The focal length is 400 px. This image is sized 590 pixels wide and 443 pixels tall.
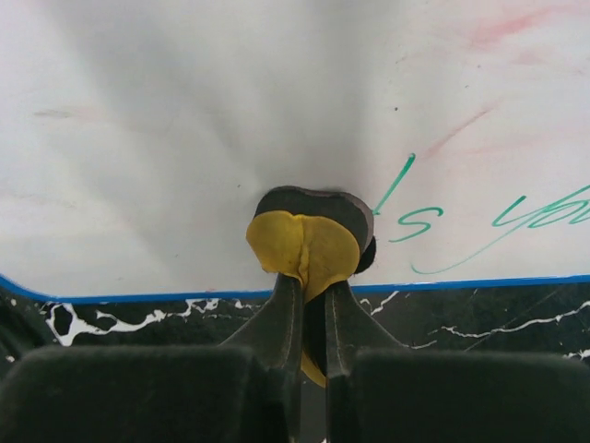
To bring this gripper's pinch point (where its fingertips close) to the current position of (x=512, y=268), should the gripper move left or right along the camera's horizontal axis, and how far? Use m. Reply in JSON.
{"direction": "right", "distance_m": 0.101}

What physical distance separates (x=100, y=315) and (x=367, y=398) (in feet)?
0.669

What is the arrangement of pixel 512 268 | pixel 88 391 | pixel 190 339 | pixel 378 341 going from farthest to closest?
pixel 190 339, pixel 512 268, pixel 378 341, pixel 88 391

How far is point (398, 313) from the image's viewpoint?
0.195 meters

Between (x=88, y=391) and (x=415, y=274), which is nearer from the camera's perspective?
(x=88, y=391)

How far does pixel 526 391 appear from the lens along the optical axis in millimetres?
31

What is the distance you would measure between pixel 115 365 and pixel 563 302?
21.5cm

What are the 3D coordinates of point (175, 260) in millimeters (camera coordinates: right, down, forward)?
(-55, 18, 190)

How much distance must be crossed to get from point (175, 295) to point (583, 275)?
0.197 meters

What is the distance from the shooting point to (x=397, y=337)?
0.200 meters

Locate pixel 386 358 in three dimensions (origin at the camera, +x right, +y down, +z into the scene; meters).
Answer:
(0.008, 0.012, 0.034)

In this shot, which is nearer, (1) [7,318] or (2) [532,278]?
(2) [532,278]

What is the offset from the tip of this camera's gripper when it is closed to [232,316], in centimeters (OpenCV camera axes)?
(-3.3, 2.8, 5.2)

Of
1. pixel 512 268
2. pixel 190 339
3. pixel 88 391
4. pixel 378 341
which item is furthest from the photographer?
pixel 190 339

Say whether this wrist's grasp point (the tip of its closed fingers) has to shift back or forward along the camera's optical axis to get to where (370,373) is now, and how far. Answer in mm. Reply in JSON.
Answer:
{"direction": "back", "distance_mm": 116}

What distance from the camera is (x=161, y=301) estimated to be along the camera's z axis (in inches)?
7.90

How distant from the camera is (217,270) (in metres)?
0.190

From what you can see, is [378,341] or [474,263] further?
[474,263]

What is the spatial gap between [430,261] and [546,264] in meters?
0.056

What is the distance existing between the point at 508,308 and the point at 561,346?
1.56 inches

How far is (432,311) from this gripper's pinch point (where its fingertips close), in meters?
0.084

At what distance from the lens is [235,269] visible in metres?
0.188

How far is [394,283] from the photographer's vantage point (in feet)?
0.621

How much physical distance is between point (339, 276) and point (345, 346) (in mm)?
45

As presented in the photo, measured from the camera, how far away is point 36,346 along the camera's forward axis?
224mm

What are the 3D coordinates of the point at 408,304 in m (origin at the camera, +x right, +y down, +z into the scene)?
(0.056, 0.041, 0.193)

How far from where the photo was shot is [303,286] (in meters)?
0.120
